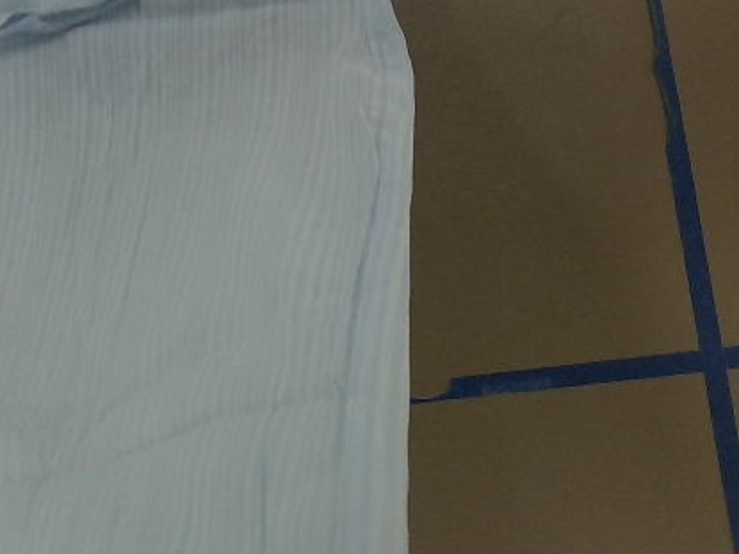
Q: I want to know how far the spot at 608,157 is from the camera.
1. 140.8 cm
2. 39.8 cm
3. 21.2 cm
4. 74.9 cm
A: 2
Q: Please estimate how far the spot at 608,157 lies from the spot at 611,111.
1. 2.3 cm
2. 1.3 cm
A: 1
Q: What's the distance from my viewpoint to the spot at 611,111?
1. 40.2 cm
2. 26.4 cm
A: 1
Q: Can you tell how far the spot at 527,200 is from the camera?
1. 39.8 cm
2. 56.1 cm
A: 1
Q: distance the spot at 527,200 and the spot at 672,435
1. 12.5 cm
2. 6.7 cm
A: 1
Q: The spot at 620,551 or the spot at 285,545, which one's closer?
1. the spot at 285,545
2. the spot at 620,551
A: 1
